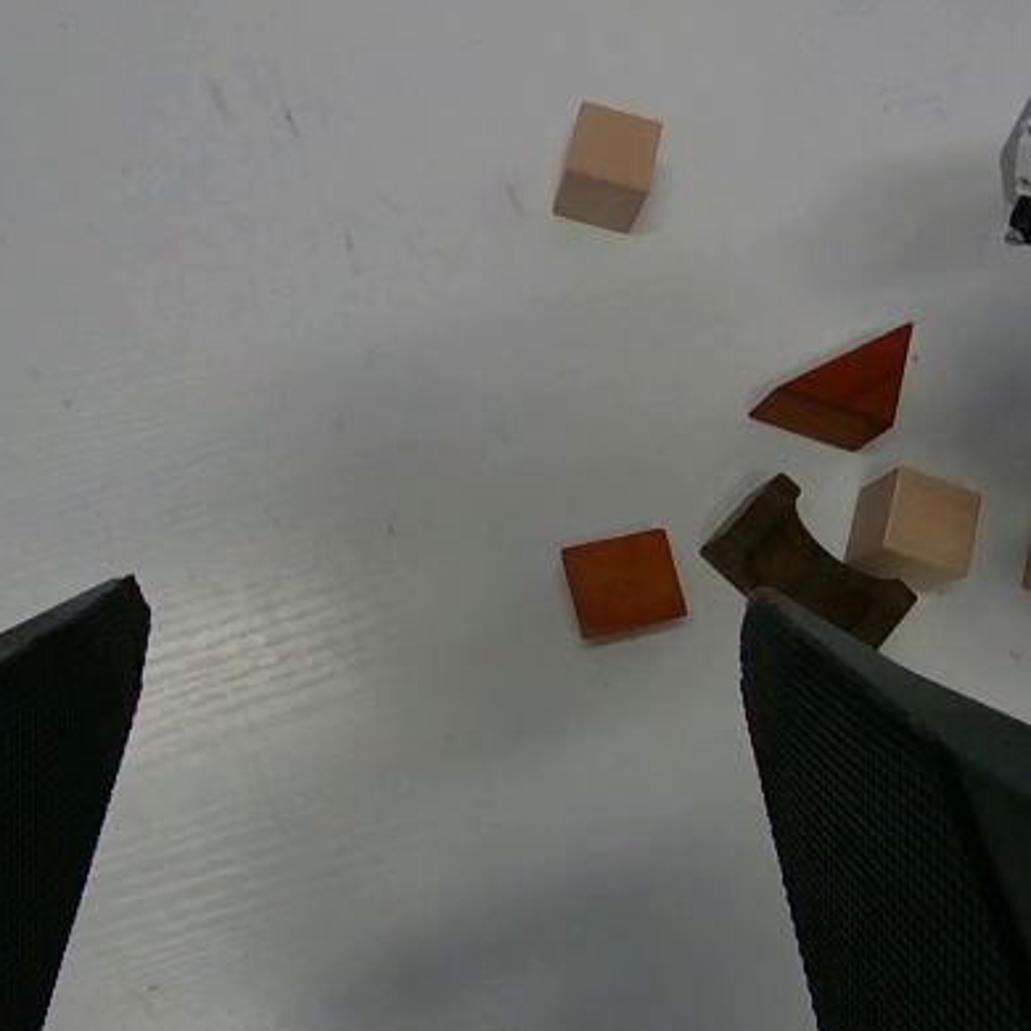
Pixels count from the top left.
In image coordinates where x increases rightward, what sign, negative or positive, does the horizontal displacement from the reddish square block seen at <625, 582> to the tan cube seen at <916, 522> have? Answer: Positive.
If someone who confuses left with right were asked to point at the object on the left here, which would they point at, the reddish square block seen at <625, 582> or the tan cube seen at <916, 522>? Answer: The tan cube.
